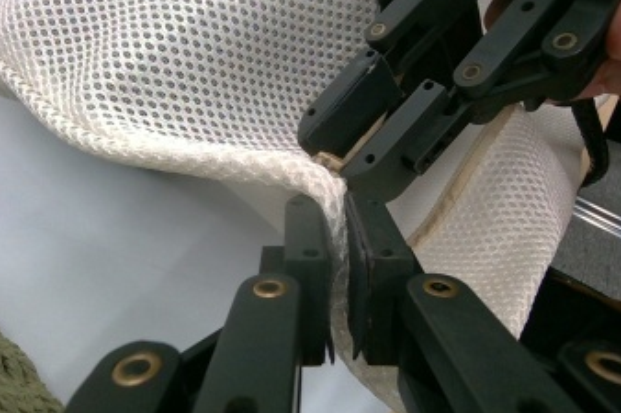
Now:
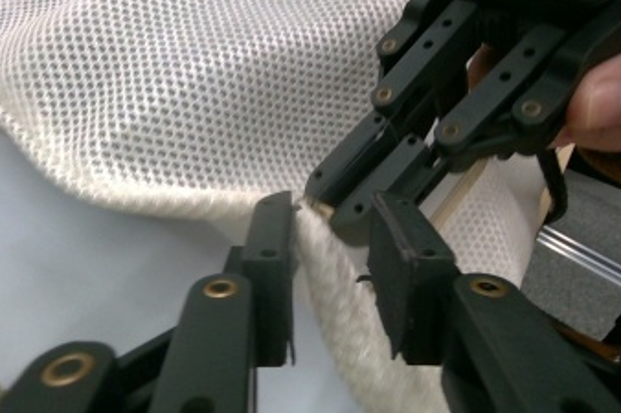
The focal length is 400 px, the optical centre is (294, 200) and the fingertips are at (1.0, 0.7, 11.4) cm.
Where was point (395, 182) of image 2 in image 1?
[408, 132]
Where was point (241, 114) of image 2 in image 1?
[245, 54]
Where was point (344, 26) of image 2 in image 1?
out of view
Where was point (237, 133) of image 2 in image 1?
[241, 74]
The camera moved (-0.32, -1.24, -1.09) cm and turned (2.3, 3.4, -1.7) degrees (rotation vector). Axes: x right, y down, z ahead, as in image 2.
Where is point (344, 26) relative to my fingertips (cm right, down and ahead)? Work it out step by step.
In image 1: out of view, so can't triangulate
Estimated depth ≈ 17.9 cm
Right of the camera = (x - centre x) × depth / focal length = (344 - 294) × 17.9 / 400 = 2.2 cm
Down from the camera = (y - centre y) × depth / focal length = (26 - 200) × 17.9 / 400 = -7.8 cm
Offset = (right, down, depth) - fingertips = (2.2, -7.8, 17.9) - (1.0, 0.7, 11.4) = (1.2, -8.5, 6.5) cm
If I closed now, would that point be between the fingertips? no
